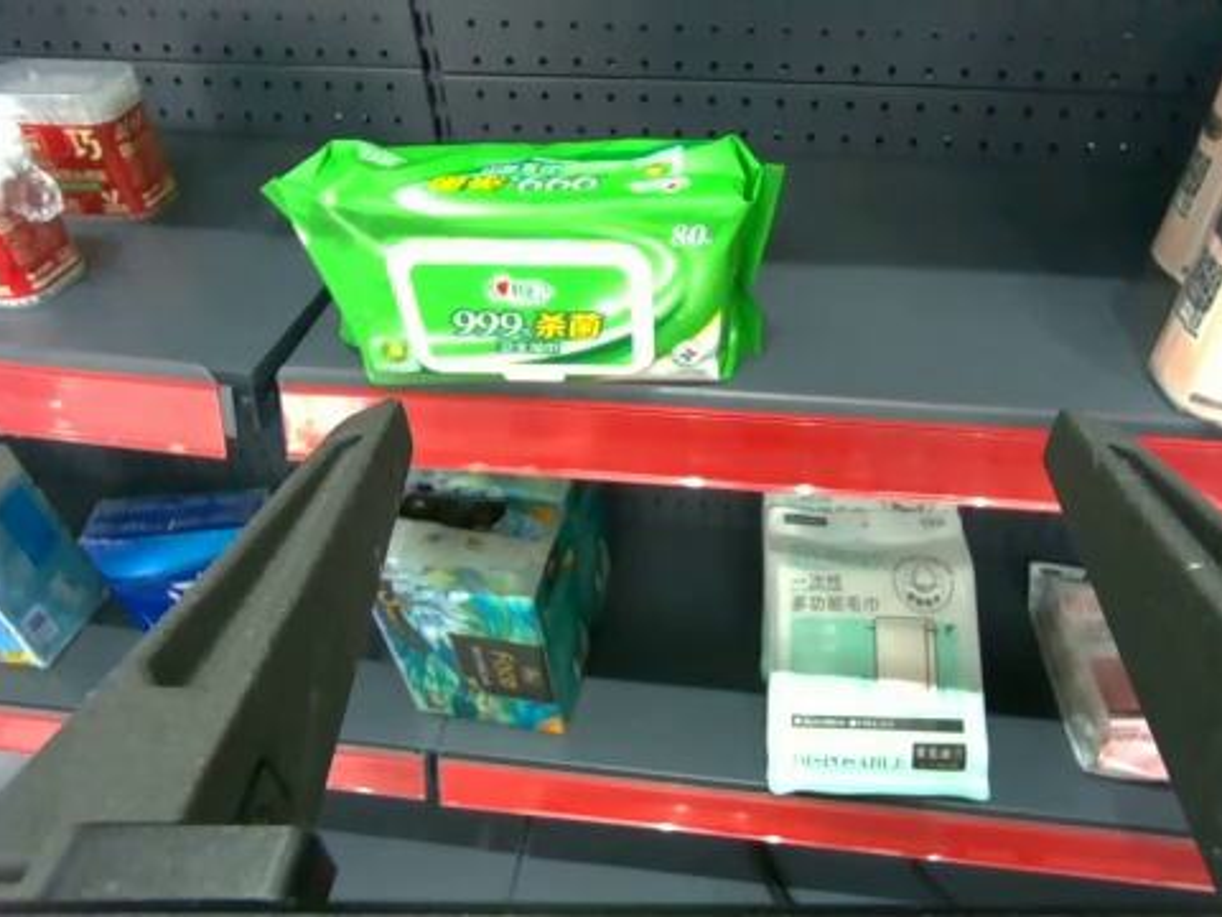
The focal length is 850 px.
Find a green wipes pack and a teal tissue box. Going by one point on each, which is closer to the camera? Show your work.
Green wipes pack: pixel (525, 255), depth ~ 34.7 cm
Teal tissue box: pixel (482, 599), depth ~ 56.8 cm
Comparison: 34.7 < 56.8
Answer: green wipes pack
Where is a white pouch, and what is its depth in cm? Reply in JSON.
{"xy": [879, 635], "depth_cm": 67.8}
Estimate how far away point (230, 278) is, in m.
0.476
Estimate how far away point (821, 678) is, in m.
0.662
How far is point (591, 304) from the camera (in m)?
0.362
